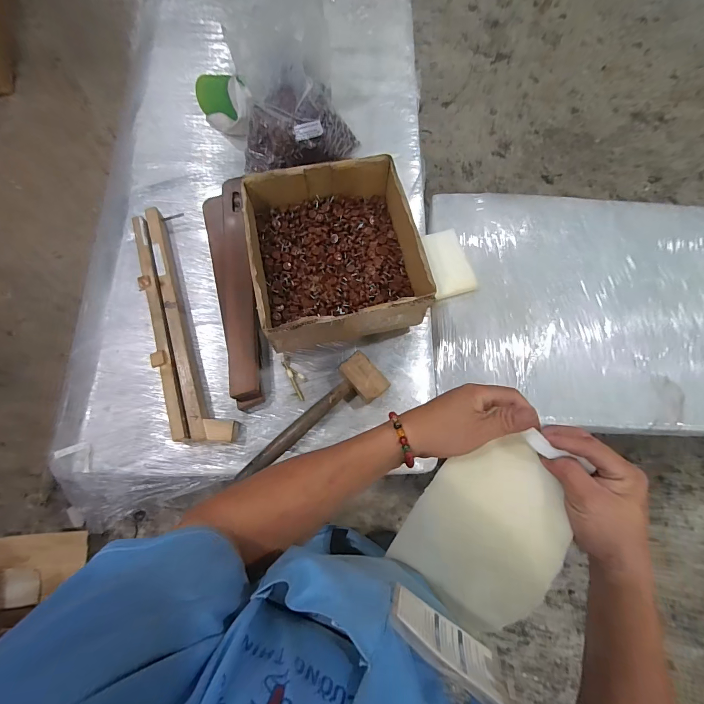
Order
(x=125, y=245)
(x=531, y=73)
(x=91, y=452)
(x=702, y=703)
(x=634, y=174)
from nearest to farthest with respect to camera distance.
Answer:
(x=91, y=452) < (x=125, y=245) < (x=702, y=703) < (x=634, y=174) < (x=531, y=73)

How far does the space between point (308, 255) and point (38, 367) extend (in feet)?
4.395

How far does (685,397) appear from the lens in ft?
2.183

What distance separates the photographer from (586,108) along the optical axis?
5.831ft

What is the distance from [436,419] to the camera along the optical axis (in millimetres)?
343

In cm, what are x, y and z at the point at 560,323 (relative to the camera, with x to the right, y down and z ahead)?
(41.5, -5.7, 69.7)

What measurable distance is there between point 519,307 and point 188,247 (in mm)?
691

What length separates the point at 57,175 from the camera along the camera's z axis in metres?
1.480

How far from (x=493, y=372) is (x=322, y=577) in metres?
0.518

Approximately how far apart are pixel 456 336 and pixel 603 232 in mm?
420

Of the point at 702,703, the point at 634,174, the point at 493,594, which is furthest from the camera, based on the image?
the point at 634,174

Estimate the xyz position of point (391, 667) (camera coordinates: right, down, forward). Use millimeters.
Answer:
(23, 186, 206)

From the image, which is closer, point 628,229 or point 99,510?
point 99,510

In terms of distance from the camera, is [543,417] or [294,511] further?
[543,417]

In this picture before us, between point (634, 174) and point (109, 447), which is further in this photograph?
point (634, 174)

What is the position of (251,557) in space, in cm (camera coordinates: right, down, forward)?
(-8.7, 17.8, 30.4)

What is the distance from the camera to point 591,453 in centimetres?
32.1

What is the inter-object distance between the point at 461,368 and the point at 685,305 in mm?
501

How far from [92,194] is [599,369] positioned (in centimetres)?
192.1

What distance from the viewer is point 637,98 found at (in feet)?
5.796

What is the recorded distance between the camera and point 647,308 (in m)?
0.721

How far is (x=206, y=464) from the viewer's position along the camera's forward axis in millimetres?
619

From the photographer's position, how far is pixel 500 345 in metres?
0.683
